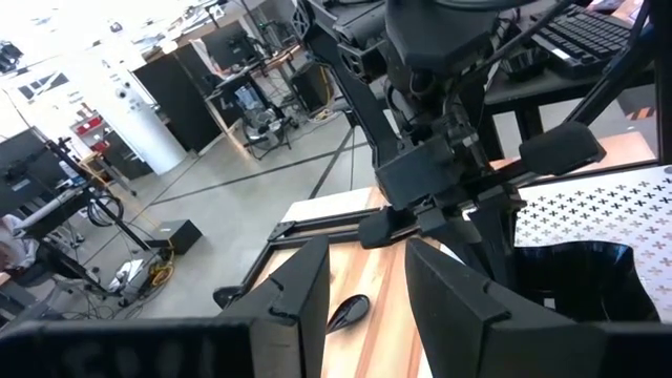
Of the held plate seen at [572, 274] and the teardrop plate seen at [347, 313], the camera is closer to the held plate.
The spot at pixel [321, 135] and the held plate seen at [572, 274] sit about 3.77 m from each other.
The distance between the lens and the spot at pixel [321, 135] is 3.93 m.
